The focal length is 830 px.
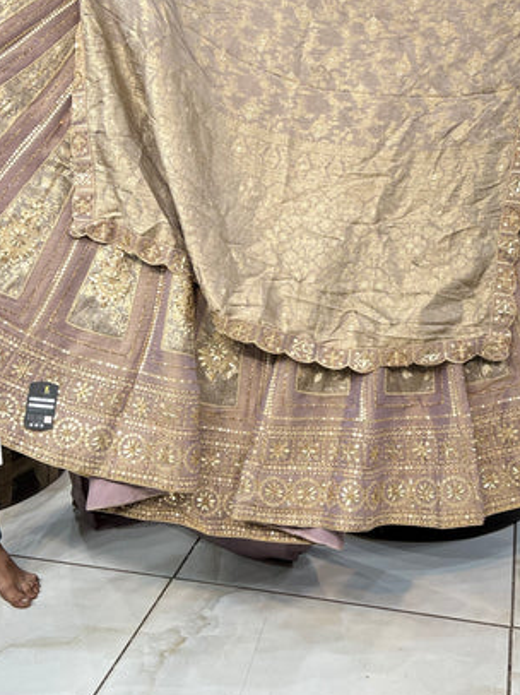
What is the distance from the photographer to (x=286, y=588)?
1821 millimetres

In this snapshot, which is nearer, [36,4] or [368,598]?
[36,4]

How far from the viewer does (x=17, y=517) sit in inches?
84.5

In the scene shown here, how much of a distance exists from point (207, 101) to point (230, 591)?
1.00 m

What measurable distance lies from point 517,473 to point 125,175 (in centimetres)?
89

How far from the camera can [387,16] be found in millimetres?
1556

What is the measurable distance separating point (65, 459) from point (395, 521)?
0.59m

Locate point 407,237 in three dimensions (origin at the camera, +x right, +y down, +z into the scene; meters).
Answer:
(0.28, -0.21, 1.55)

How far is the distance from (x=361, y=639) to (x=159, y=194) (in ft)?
3.03

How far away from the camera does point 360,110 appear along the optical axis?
1.55 metres

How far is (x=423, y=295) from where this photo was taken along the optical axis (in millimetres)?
1546

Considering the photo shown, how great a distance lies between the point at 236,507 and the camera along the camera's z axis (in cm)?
153

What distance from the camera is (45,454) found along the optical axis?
147 centimetres

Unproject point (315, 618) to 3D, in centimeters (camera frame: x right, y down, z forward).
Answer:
(11, 53, 172)

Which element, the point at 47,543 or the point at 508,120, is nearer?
the point at 508,120

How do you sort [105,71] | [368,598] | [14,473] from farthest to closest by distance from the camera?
[14,473] > [368,598] > [105,71]

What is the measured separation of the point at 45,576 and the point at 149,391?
63 centimetres

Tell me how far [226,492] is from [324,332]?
340 mm

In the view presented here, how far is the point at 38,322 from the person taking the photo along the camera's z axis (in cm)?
150

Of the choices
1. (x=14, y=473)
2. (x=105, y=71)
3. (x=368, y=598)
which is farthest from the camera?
(x=14, y=473)

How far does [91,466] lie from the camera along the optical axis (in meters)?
1.49

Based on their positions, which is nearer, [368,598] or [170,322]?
[170,322]

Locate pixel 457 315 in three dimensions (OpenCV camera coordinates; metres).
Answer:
(0.37, -0.06, 1.55)
